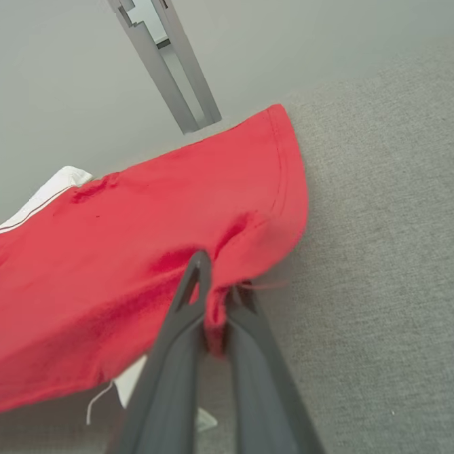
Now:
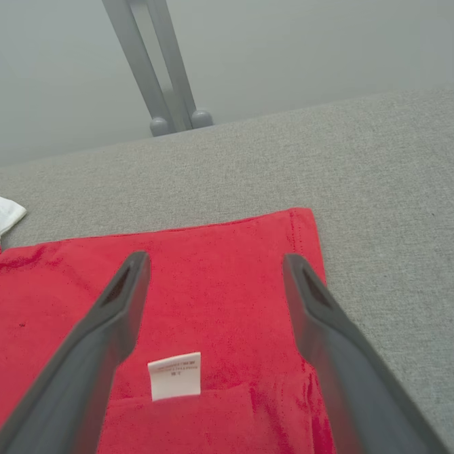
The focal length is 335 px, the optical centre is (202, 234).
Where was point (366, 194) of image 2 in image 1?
[379, 120]
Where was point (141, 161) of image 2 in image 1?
[177, 148]
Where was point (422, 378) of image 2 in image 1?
[450, 238]
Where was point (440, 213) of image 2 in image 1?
[451, 116]
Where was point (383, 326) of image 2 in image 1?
[407, 208]
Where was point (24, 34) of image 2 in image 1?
[68, 79]
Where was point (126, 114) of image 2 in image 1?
[160, 133]
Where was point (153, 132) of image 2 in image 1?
hidden
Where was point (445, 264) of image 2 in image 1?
out of view
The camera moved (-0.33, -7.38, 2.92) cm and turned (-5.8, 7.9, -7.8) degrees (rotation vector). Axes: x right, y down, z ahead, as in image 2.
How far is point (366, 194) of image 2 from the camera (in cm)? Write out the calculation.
Same point in image 1: (379, 120)
Lens distortion: small
Without the rotation = (379, 120) rotated by (5.8, -7.9, 7.8) degrees = (344, 111)
Parallax in y = 111 - 194 = -83 px
Pixels from centre = 111 - 234 = -123 px
Depth = (focal length · move down - pixels from centre · move ahead) / parallax = (335 · (-7.38) - (-123) · 2.92) / (-83) = (-2472.3 - (-359.16)) / (-83) = -2113.14 / (-83) = 25.5 cm
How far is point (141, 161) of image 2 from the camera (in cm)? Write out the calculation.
Same point in image 1: (177, 148)
Lens distortion: small
Without the rotation = (177, 148) rotated by (5.8, -7.9, 7.8) degrees = (143, 103)
Parallax in y = 103 - 161 = -58 px
Pixels from centre = 103 - 234 = -131 px
Depth = (focal length · move down - pixels from centre · move ahead) / parallax = (335 · (-7.38) - (-131) · 2.92) / (-58) = (-2472.3 - (-382.52)) / (-58) = -2089.78 / (-58) = 36.0 cm
